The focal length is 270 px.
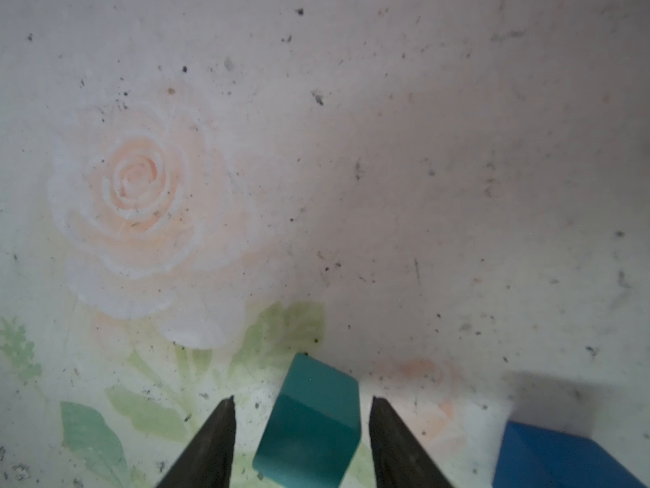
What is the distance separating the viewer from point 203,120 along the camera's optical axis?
114 mm

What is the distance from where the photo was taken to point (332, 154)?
110 mm

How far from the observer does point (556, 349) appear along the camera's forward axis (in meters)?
0.108

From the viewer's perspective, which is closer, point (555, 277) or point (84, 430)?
point (555, 277)

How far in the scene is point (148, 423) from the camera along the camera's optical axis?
0.413 feet

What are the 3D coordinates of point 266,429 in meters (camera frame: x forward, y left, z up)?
(0.088, 0.020, -0.058)

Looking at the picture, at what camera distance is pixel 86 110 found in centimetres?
11.8

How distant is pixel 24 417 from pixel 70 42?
182mm

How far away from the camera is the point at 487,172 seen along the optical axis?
10.6 cm

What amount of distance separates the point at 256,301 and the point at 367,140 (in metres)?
0.077

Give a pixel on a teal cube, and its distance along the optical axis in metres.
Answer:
(313, 422), 0.086 metres

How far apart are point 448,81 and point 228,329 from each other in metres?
0.127

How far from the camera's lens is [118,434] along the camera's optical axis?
12.8 centimetres

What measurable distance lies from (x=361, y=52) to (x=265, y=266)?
0.282ft

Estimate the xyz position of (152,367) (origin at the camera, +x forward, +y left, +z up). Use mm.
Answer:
(124, 84, -56)

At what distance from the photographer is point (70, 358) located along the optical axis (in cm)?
12.7
